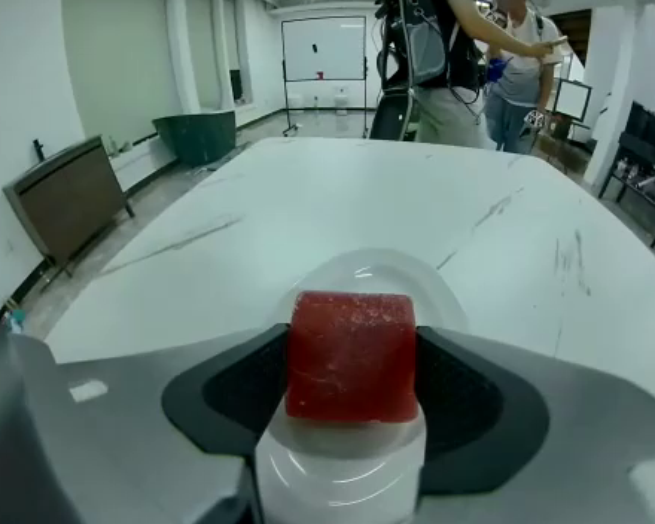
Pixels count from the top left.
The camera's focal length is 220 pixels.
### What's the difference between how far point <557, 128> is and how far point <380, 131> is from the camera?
52.1 inches.

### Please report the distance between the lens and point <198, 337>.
I'd estimate 6.1 inches.

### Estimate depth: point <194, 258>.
Close to 8.3 inches.

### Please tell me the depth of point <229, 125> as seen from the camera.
108.2 inches, roughly.

